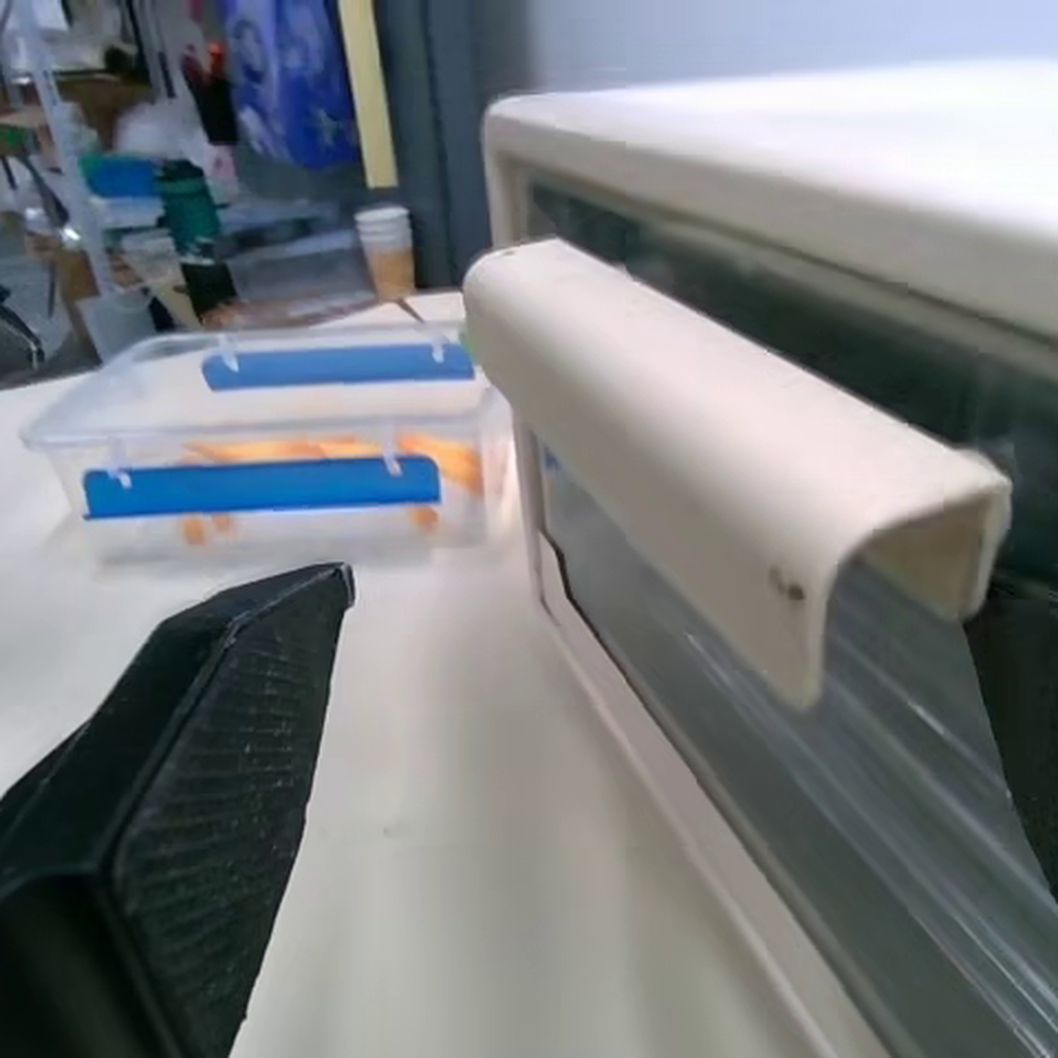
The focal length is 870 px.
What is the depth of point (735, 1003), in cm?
21.2
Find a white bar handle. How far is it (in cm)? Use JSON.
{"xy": [715, 455], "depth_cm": 9.7}
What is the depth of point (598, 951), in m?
0.229
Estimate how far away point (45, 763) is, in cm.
6.0
